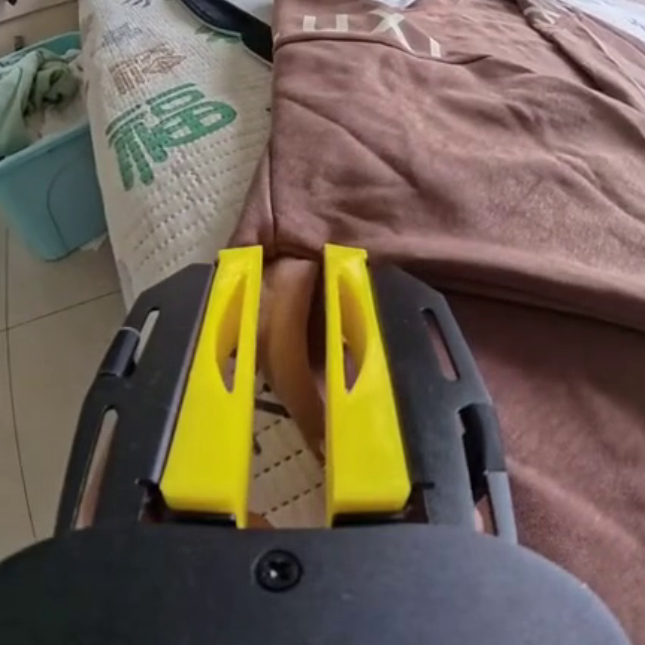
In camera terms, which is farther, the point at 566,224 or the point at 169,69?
the point at 169,69

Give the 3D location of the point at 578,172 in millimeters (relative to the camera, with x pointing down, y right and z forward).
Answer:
(-84, 160, 221)

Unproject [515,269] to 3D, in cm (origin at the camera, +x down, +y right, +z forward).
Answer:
(-2.0, 8.3, 16.9)

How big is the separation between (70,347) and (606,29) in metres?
0.965

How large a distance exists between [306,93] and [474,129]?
0.112 meters

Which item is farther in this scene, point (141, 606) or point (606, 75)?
point (606, 75)

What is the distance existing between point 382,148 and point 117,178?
18.3 centimetres

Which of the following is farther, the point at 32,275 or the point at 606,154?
the point at 32,275

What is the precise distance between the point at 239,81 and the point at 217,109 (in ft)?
0.172

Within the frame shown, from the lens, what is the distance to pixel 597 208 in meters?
0.204

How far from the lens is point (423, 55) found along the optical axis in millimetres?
290

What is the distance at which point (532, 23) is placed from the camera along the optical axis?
0.379 m

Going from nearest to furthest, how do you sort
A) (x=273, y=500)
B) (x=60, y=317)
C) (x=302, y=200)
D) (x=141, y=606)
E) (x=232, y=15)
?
(x=141, y=606), (x=273, y=500), (x=302, y=200), (x=232, y=15), (x=60, y=317)

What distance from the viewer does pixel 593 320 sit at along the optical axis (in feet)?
0.566

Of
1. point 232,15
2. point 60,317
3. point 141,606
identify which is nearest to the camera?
point 141,606

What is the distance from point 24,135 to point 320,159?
26.73 inches

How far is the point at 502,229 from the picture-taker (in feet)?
0.631

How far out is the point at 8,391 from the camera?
24.01 inches

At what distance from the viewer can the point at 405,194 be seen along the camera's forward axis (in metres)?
0.203

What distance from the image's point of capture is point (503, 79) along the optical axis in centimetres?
28.1

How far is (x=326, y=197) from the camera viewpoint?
19.9cm

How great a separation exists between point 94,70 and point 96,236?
479mm

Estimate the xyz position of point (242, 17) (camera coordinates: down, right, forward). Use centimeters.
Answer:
(-31.5, -8.0, 35.5)
